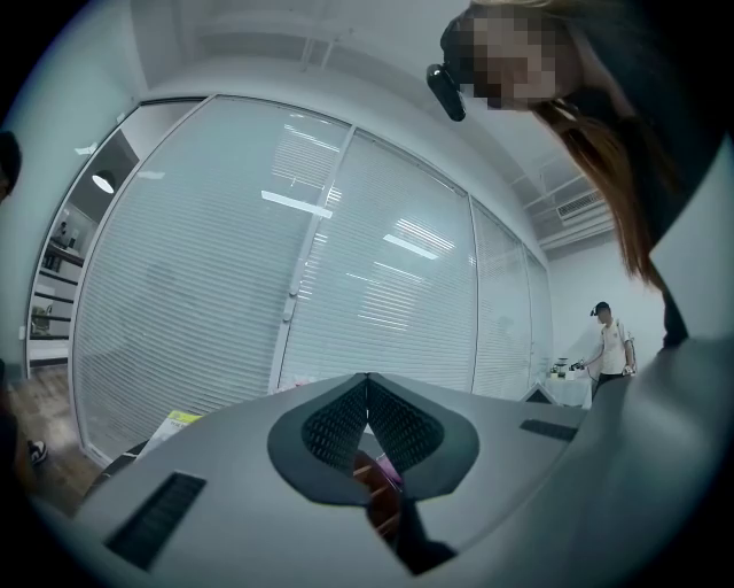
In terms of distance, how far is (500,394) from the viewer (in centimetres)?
102.7

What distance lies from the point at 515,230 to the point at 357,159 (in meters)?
1.98

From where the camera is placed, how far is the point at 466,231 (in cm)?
115.3

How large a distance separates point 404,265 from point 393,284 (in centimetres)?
12.2

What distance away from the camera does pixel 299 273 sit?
654mm

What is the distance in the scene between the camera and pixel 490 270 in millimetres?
1189

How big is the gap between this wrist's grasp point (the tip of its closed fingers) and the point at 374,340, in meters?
0.65

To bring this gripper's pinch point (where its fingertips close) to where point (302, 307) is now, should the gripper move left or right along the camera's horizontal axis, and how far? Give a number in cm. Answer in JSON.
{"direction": "left", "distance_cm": 26.2}

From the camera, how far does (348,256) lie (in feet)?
2.50

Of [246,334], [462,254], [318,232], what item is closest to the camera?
[246,334]

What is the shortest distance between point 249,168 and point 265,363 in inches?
35.15

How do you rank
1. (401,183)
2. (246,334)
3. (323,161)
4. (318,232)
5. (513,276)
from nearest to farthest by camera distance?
(246,334) < (318,232) < (323,161) < (401,183) < (513,276)

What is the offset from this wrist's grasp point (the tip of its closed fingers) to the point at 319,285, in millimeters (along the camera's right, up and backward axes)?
(-203, 81, -582)

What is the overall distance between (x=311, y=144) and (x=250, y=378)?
120.5cm

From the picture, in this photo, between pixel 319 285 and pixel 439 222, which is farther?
pixel 439 222

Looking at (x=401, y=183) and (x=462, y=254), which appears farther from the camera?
(x=462, y=254)

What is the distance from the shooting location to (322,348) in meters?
0.66

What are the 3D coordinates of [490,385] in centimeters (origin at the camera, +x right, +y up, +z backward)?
(87.5, -66.3, -98.8)

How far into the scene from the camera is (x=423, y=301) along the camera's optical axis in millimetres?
878

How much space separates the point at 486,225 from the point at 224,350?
1.97m

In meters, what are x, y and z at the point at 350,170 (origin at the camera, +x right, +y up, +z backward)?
(-0.094, 0.687, -0.859)

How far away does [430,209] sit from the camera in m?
1.04

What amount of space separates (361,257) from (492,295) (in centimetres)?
105.5

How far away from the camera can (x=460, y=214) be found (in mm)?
1172

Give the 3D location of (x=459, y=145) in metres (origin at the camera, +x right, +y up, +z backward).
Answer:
(1.073, 1.707, -1.508)

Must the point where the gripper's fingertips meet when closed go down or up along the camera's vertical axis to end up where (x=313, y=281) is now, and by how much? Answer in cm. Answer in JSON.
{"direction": "up", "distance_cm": 9.4}

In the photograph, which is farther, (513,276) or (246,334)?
(513,276)
